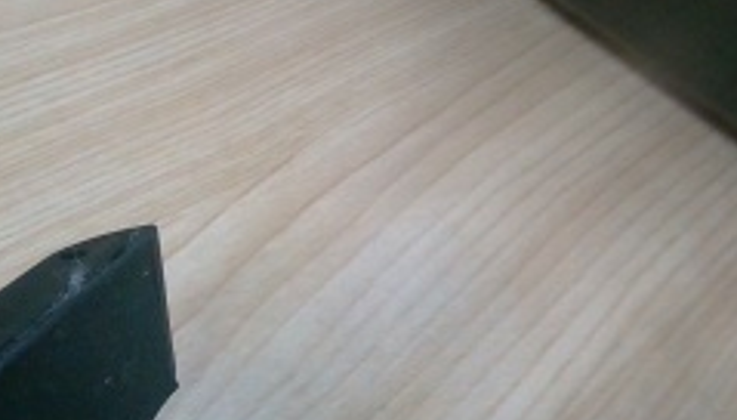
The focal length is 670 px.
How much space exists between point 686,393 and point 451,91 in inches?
3.81

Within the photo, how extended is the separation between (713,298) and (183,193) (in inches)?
4.88

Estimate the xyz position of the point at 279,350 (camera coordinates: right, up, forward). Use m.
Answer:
(-0.018, -0.028, 0.136)

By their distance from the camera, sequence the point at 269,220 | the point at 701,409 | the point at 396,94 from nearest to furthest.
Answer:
1. the point at 701,409
2. the point at 269,220
3. the point at 396,94

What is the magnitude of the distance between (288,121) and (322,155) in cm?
1.5

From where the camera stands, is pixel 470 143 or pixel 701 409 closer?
pixel 701 409

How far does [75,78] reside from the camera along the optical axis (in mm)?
182

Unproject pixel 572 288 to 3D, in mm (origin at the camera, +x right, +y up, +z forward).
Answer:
(46, -18, 145)

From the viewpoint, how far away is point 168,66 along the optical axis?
18.5cm

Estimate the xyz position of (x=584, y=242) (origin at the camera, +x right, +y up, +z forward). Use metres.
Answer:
(0.051, -0.008, 0.152)

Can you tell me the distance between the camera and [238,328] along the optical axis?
0.456ft

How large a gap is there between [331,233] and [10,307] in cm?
8.8

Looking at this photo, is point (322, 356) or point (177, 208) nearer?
point (322, 356)

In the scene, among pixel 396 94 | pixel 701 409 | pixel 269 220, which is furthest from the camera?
pixel 396 94

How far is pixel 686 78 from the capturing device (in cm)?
17.6

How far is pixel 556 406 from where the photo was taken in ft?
0.423

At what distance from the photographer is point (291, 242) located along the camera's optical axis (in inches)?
5.97

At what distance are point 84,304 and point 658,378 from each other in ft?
0.364

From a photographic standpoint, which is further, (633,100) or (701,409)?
(633,100)

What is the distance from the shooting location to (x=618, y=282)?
5.75 inches

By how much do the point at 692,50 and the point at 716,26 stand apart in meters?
0.011

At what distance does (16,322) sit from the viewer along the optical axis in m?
0.067

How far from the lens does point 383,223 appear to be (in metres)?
0.155
